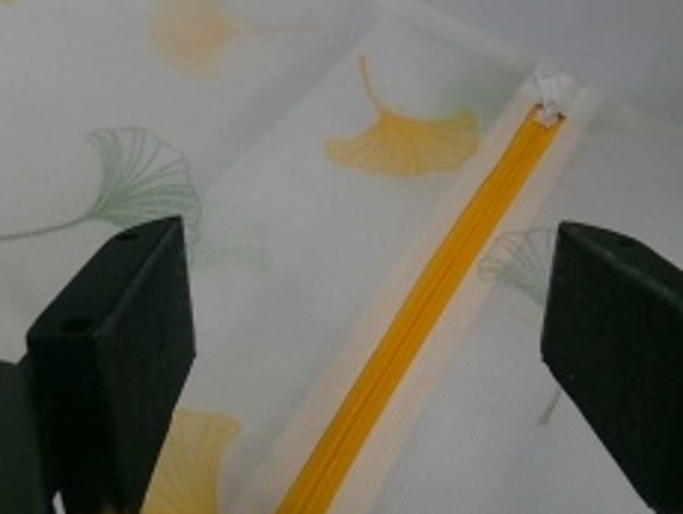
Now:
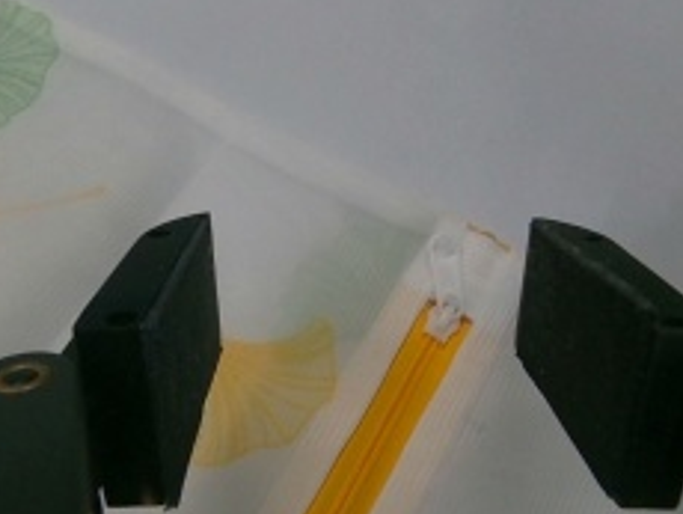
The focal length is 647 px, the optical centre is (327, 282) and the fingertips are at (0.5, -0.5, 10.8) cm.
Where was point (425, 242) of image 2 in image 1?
[532, 73]
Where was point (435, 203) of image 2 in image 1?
[534, 58]
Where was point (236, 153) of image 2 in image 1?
[397, 19]
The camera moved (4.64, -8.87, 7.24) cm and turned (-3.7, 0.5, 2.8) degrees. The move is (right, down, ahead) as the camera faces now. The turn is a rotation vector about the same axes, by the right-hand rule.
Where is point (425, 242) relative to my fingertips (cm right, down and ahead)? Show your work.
In image 1: (532, 73)
Lens distortion: small
Corrected for the turn = (532, 73) rotated by (3.7, -0.5, -2.8) degrees = (519, 17)
Parallax in y = 17 - 242 = -225 px
Pixels from centre = 17 - 282 = -265 px
Depth = (focal length * move down - pixels from centre * move ahead) / parallax = (647 * (-8.87) - (-265) * 7.24) / (-225) = (-5738.89 - (-1918.6)) / (-225) = -3820.29 / (-225) = 17.0 cm
Right of the camera = (x - centre x) * depth / focal length = (425 - 327) * 17.0 / 647 = 2.6 cm
Down from the camera = (y - centre y) * depth / focal length = (242 - 282) * 17.0 / 647 = -1.1 cm
Offset = (right, down, depth) - fingertips = (2.6, -1.1, 17.0) - (0.5, -0.5, 10.8) = (2.1, -0.6, 6.2) cm
Between the fingers? no
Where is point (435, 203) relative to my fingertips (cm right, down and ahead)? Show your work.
In image 1: (534, 58)
Lens distortion: small
Corrected for the turn = (534, 58) rotated by (3.7, -0.5, -2.8) degrees = (521, 1)
Parallax in y = 1 - 203 = -202 px
Pixels from centre = 1 - 282 = -281 px
Depth = (focal length * move down - pixels from centre * move ahead) / parallax = (647 * (-8.87) - (-281) * 7.24) / (-202) = (-5738.89 - (-2034.44)) / (-202) = -3704.45 / (-202) = 18.3 cm
Right of the camera = (x - centre x) * depth / focal length = (435 - 327) * 18.3 / 647 = 3.1 cm
Down from the camera = (y - centre y) * depth / focal length = (203 - 282) * 18.3 / 647 = -2.2 cm
Offset = (right, down, depth) - fingertips = (3.1, -2.2, 18.3) - (0.5, -0.5, 10.8) = (2.6, -1.7, 7.5) cm
Between the fingers? no
